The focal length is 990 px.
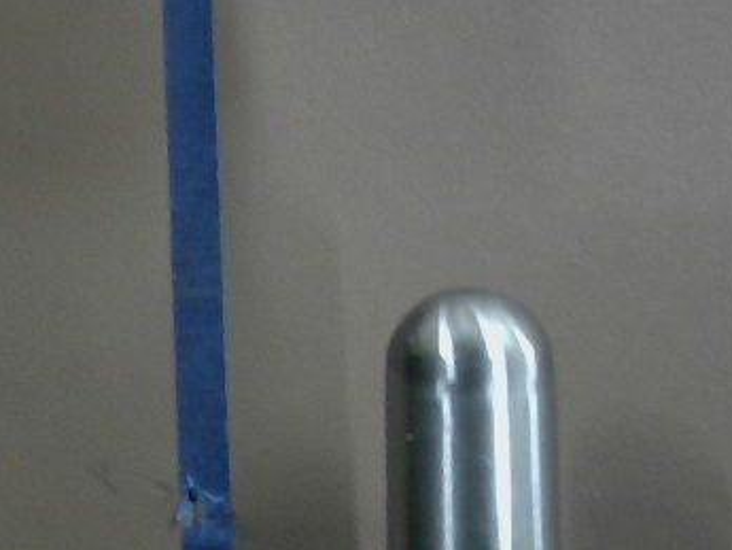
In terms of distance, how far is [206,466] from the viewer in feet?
0.630

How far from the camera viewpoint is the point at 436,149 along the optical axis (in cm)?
19.0

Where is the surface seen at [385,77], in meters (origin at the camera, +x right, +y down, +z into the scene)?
(0.004, -0.038, 0.190)

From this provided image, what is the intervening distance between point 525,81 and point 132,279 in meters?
0.085

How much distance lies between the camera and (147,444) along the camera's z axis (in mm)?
193

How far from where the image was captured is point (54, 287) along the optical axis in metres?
0.194

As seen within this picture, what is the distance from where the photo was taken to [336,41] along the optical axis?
0.191 meters

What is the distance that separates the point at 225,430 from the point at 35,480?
1.48 inches

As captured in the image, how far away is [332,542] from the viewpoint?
0.190 metres

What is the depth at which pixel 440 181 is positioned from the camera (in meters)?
0.189

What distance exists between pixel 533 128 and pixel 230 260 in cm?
6.4

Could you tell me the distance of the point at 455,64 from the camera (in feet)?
0.622

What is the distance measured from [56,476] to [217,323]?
42 mm

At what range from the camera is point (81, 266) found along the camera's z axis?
19.4cm

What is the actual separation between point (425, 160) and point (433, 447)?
66 millimetres

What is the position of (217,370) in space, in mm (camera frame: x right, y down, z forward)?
(-28, 18, 192)

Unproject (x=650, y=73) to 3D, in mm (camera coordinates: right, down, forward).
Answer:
(55, -39, 187)

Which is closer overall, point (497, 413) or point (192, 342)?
point (497, 413)

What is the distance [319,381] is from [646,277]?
6.5cm

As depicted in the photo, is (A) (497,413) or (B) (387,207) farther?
(B) (387,207)
